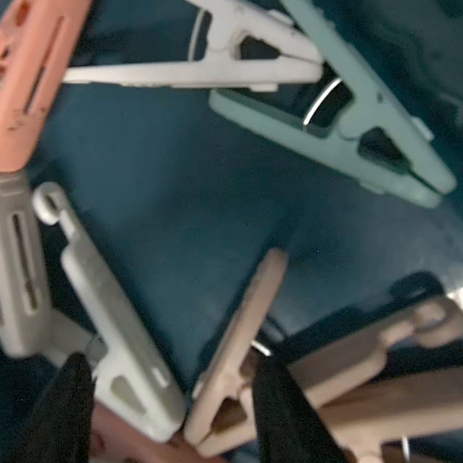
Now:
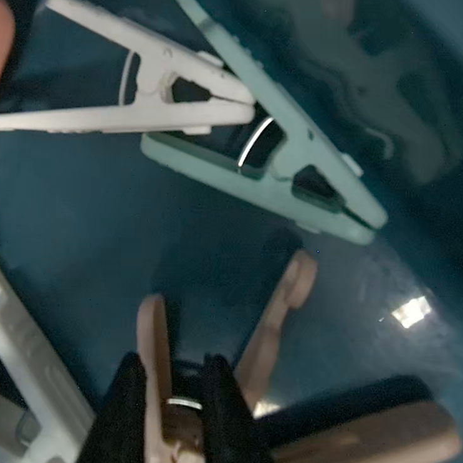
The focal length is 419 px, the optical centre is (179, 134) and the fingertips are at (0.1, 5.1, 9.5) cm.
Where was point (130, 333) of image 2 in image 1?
[192, 275]
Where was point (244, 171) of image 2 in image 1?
[310, 129]
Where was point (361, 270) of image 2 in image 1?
[424, 235]
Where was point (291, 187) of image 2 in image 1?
[357, 148]
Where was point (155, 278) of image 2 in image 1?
[218, 226]
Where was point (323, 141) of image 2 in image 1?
[392, 103]
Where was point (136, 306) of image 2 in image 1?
[198, 251]
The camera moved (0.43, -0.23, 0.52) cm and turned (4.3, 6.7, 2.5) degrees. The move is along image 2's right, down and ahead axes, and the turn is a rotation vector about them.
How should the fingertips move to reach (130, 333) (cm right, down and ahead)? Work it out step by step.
Match in image 1: (192, 275)
Lens distortion: small, but non-square pixels can throw off triangulation
Depth ≈ 11.6 cm
Right of the camera ≈ -1.3 cm
Down from the camera ≈ 5.1 cm
Offset = (right, down, depth) − fingertips = (-1.3, 5.1, 11.6) − (0.1, 5.1, 9.5) = (-1.4, 0.0, 2.1) cm
Between the fingers? no
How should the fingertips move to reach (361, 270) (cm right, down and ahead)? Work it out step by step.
Match in image 1: (424, 235)
Lens distortion: small, but non-square pixels can throw off triangulation
Depth ≈ 10.4 cm
Right of the camera ≈ 4.5 cm
Down from the camera ≈ 3.2 cm
Offset = (right, down, depth) − fingertips = (4.5, 3.2, 10.4) − (0.1, 5.1, 9.5) = (4.4, -1.9, 0.9) cm
Between the fingers? no
